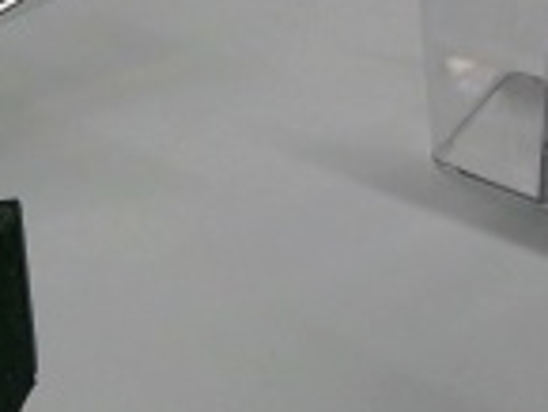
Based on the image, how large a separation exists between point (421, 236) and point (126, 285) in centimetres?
9.5

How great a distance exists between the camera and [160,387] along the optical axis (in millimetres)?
235

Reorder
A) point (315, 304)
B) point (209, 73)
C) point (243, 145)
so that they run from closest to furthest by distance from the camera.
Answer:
point (315, 304) → point (243, 145) → point (209, 73)

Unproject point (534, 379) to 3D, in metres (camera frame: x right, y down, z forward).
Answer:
(0.069, 0.046, 0.215)

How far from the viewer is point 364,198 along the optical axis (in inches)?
10.74

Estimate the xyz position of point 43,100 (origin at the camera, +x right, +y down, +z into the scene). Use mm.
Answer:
(-97, -45, 348)

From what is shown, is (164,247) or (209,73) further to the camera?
(209,73)

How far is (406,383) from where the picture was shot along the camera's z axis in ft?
0.728

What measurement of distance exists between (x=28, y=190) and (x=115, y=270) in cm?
6.0

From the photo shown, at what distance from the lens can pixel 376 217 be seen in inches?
10.45

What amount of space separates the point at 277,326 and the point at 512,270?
0.071 meters

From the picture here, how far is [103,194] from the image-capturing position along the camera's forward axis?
11.73 inches

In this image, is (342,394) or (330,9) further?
(330,9)

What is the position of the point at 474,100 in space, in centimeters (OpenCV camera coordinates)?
(6.0, -3.2, 24.5)

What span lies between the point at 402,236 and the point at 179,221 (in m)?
0.076

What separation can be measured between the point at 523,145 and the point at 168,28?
0.186 meters

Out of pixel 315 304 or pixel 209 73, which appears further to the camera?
pixel 209 73

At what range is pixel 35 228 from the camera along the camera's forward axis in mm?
292

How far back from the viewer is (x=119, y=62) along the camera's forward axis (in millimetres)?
357

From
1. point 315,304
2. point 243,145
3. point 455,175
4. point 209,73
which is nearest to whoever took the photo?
point 315,304

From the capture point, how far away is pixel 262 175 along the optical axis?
0.290m

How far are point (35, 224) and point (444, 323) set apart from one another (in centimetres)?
14.9

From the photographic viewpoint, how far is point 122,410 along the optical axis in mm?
232
